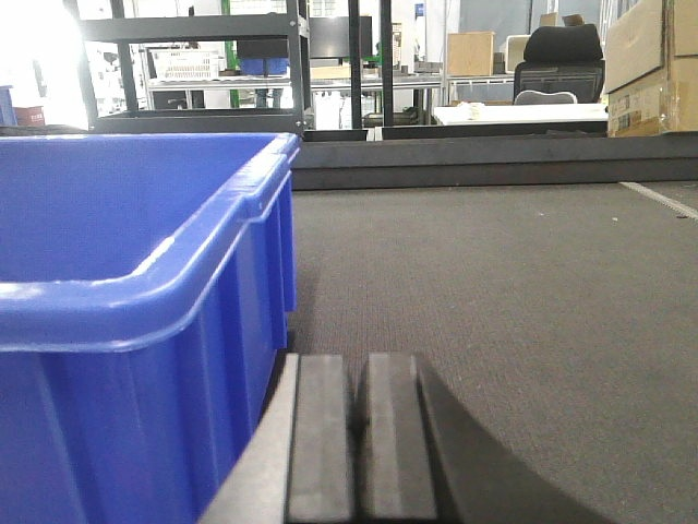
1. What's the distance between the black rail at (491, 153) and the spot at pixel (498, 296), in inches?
19.0 inches
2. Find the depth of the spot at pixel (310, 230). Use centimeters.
77.0 centimeters
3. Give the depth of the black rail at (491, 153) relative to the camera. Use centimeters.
95.8 centimeters
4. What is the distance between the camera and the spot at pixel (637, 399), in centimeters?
37.3 centimeters
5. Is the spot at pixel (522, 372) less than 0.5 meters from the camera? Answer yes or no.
yes
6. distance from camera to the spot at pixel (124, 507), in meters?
0.191 meters
